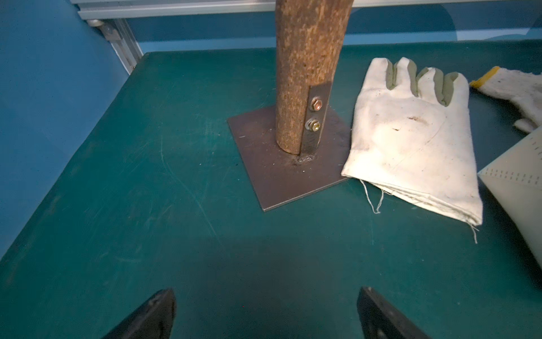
How far does the hand need to go straight ahead to be even with the tree trunk located at (308,73)? [cm]
10.1

What would it take, sideways and vertically, for the arm to point at the tree trunk located at (308,73)? [cm] Use signs: + is left and up.
[-3.1, 9.3]

